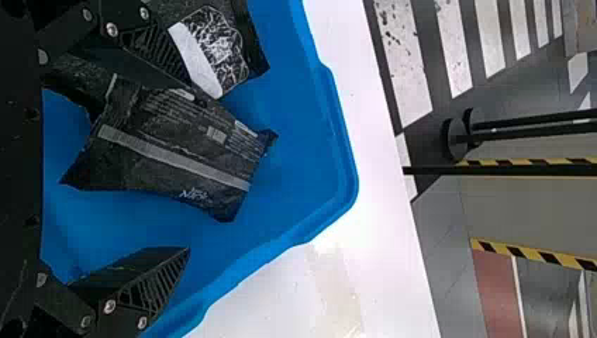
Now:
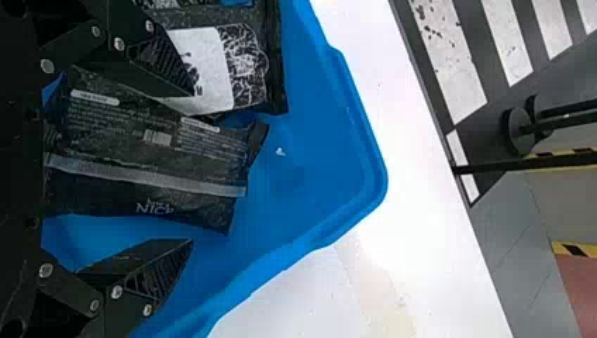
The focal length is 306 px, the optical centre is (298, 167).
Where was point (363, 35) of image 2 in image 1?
[342, 48]
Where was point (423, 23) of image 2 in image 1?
[385, 28]
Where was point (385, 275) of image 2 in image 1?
[341, 267]
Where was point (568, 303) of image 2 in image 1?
[476, 291]
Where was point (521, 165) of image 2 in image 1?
[454, 171]
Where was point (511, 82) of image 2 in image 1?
[454, 94]
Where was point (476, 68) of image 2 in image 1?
[426, 77]
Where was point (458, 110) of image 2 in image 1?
[407, 115]
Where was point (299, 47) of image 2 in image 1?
[292, 60]
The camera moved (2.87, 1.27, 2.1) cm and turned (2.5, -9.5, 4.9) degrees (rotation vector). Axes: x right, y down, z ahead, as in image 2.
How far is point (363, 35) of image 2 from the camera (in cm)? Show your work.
In image 1: (342, 48)
Lens distortion: small
With the camera's turn undone = (342, 48) rotated by (-2.5, 9.5, -4.9) degrees = (384, 54)
Shift in x = 384 - 363 = 21 px
Pixels from centre = 384 - 298 = 86 px
Depth = (focal length * move right - pixels from centre * move ahead) / shift = (306 * 2.87 - 86 * 2.1) / 21 = (878.22 - 180.6) / 21 = 697.62 / 21 = 33.2 cm
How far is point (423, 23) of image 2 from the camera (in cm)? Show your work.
In image 1: (385, 28)
Lens distortion: small
With the camera's turn undone = (385, 28) rotated by (-2.5, 9.5, -4.9) degrees = (428, 27)
Shift in x = 428 - 423 = 5 px, too small to triangulate
Depth: about 161.5 cm
